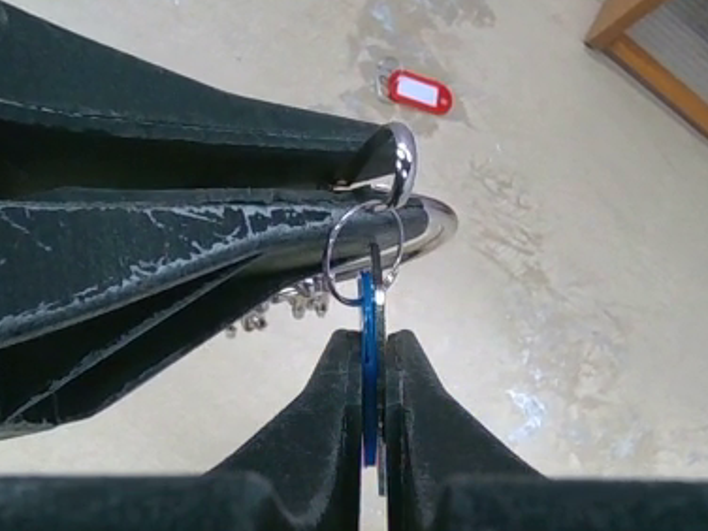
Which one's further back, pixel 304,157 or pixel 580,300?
Of the pair pixel 304,157 and pixel 580,300, the one farther out is pixel 580,300.
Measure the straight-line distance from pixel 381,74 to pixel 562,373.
The 3D distance between pixel 381,74 and pixel 562,373 comes to 0.236 m.
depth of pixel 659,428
The photo places pixel 659,428 at a depth of 0.508 m.
